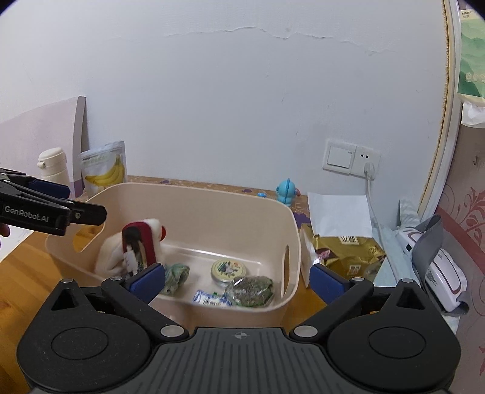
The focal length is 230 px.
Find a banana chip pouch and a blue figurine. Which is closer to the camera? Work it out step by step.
Banana chip pouch: pixel (105, 171), depth ~ 47.1 cm
Blue figurine: pixel (286, 191), depth ~ 55.4 cm
Comparison: 47.1 < 55.4
Closer to the camera: banana chip pouch
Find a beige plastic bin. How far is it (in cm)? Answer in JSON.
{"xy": [212, 194], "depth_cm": 34.5}
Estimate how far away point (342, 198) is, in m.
0.382
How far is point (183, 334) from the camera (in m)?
0.057
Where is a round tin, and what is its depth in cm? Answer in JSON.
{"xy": [229, 269], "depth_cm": 33.6}
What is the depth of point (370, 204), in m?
0.637
